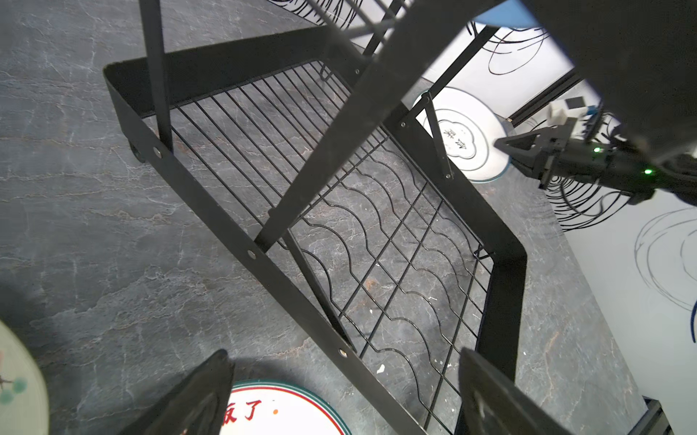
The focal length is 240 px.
the dish rack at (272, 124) range from camera (cm) = 29.8
lateral correction for the dish rack = left
